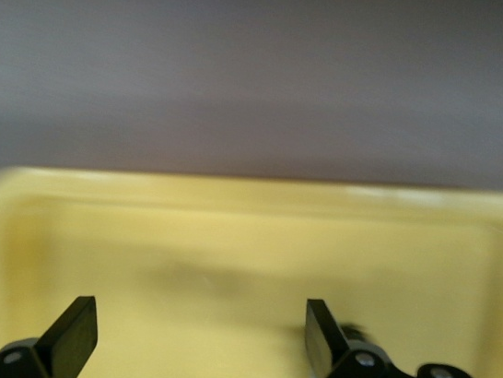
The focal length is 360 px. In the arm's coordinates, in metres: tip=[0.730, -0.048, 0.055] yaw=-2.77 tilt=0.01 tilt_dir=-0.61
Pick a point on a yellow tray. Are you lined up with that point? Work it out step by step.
Yellow tray: at (202, 267)
Where the gripper would land: (210, 263)
Offset right in the picture ~ -0.005 m
Offset up in the picture ~ -0.002 m
Picture right, in the arm's axes = (cos(yaw), sin(yaw)) = (cos(-2.77), sin(-2.77)) = (-0.932, -0.363)
Picture up, in the arm's axes = (-sin(yaw), cos(yaw)) = (0.363, -0.932)
Move = offset right * picture right + offset up * picture up = -0.005 * (-0.932, -0.363) + (-0.002) * (0.363, -0.932) = (0.004, 0.004) m
New position = tip + move = (0.730, -0.048) + (0.004, 0.004) = (0.734, -0.044) m
Length of the move = sqrt(0.004**2 + 0.004**2) = 0.006 m
Lined up (within 0.02 m)? 0.006 < 0.02, so yes
